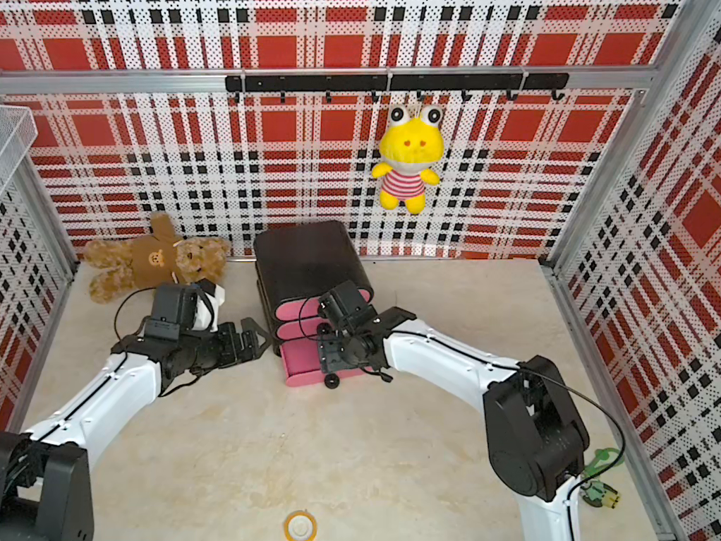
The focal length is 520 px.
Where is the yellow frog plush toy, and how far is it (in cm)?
(410, 141), 93.0 cm
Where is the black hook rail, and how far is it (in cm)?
(329, 88), 90.0 cm
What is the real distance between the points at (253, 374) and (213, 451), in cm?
17.8
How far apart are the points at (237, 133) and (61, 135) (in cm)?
34.8
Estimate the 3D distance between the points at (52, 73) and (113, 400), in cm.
67.7
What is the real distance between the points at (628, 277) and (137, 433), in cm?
101.1
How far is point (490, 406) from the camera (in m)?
0.538
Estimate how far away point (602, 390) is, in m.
1.038
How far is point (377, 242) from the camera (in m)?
1.274
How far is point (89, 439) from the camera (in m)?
0.496
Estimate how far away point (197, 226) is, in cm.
122.7
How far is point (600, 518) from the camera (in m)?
0.858
